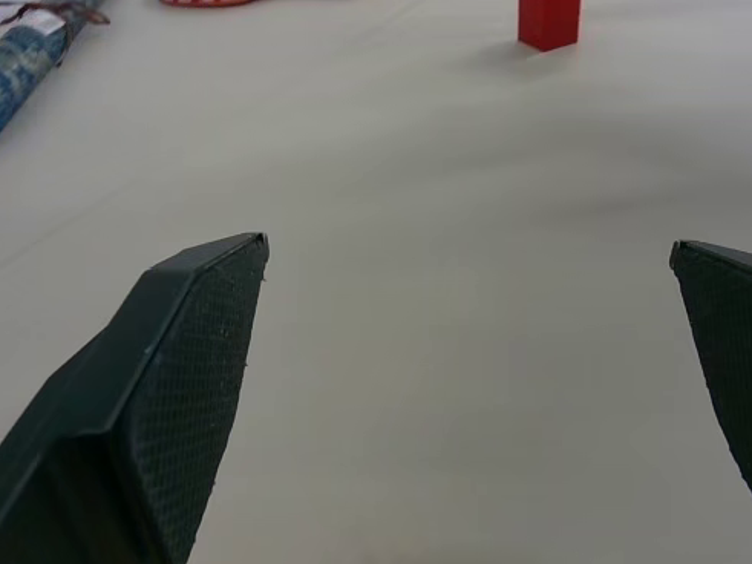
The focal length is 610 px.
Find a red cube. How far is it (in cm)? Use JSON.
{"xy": [550, 14], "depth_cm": 40.5}
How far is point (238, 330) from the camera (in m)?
0.088
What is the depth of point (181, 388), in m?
0.068
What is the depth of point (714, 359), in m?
0.089
